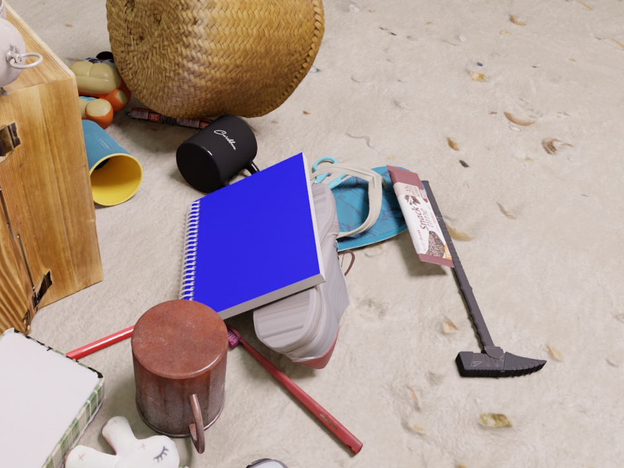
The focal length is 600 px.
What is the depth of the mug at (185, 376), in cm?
55.5
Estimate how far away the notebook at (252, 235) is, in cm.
68.9
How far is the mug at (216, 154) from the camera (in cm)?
82.6
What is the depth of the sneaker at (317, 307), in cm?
67.4
